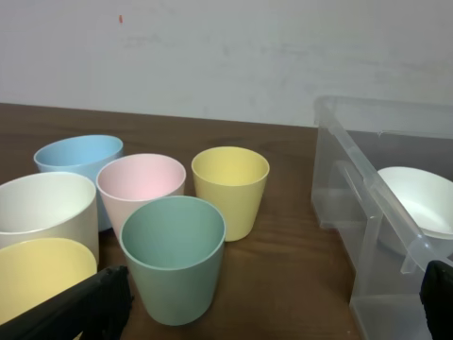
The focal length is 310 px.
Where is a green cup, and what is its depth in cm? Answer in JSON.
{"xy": [172, 234], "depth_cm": 26.8}
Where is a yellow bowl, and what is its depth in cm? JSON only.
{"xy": [38, 267], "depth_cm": 20.7}
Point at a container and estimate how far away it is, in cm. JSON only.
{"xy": [377, 133], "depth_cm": 38.3}
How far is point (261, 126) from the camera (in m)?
0.62
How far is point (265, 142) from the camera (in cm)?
56.0
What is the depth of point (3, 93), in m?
0.58
